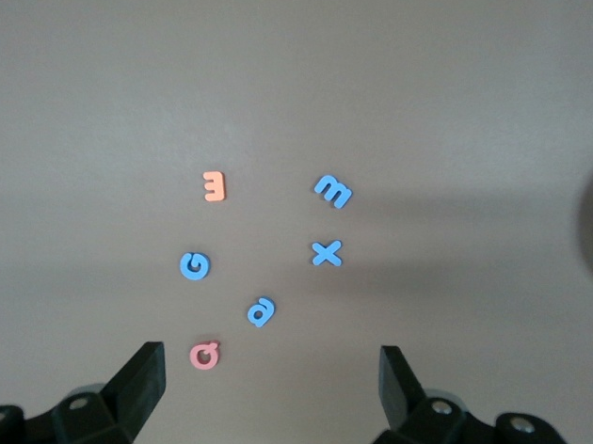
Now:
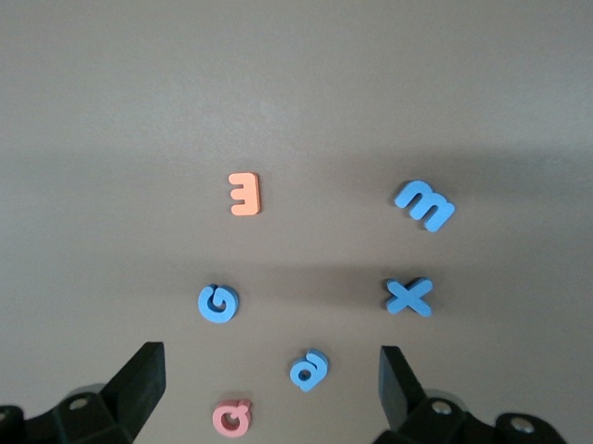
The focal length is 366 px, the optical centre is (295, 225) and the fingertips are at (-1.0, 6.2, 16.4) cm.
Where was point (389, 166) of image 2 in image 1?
[310, 166]
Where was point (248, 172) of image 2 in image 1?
[216, 171]
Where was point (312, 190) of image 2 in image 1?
[260, 183]
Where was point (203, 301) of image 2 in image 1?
[184, 264]
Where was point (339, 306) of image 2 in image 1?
[280, 262]
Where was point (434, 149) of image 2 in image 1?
[337, 155]
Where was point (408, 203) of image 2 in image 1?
[322, 190]
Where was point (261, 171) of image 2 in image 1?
[225, 171]
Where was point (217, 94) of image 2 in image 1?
[195, 119]
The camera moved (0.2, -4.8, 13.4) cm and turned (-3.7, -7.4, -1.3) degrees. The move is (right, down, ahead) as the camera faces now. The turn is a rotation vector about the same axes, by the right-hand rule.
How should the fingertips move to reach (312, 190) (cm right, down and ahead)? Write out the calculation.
Same point in image 1: (260, 183)
Lens distortion: small
With the camera's turn undone = (260, 183) rotated by (3.7, 7.4, 1.3) degrees = (309, 159)
Parallax in y = 159 − 190 = -31 px
Pixels from centre = 159 − 225 = -66 px
Depth = (focal length × move down − pixels from centre × move ahead) ÷ parallax = (366 × (-4.8) − (-66) × 13.4) ÷ (-31) = (-1756.8 − (-884.4)) ÷ (-31) = -872.4 ÷ (-31) = 28.1 cm
Right of the camera = (x − centre x) × depth ÷ focal length = (312 − 295) × 28.1 ÷ 366 = 1.3 cm
Down from the camera = (y − centre y) × depth ÷ focal length = (190 − 225) × 28.1 ÷ 366 = -2.7 cm
Offset = (right, down, depth) − fingertips = (1.3, -2.7, 28.1) − (-1.0, 6.2, 16.4) = (2.3, -8.9, 11.7) cm
Would the fingertips close on that exact spot? no
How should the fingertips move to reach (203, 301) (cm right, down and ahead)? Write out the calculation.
Same point in image 1: (184, 264)
Lens distortion: small
With the camera's turn undone = (184, 264) rotated by (3.7, 7.4, 1.3) degrees = (234, 237)
Parallax in y = 237 − 301 = -64 px
Pixels from centre = 237 − 225 = 12 px
Depth = (focal length × move down − pixels from centre × move ahead) ÷ parallax = (366 × (-4.8) − 12 × 13.4) ÷ (-64) = (-1756.8 − 160.8) ÷ (-64) = -1917.6 ÷ (-64) = 30.0 cm
Right of the camera = (x − centre x) × depth ÷ focal length = (203 − 295) × 30.0 ÷ 366 = -7.5 cm
Down from the camera = (y − centre y) × depth ÷ focal length = (301 − 225) × 30.0 ÷ 366 = 6.2 cm
Offset = (right, down, depth) − fingertips = (-7.5, 6.2, 30.0) − (-1.0, 6.2, 16.4) = (-6.5, 0.0, 13.6) cm
Would the fingertips close on that exact spot? no
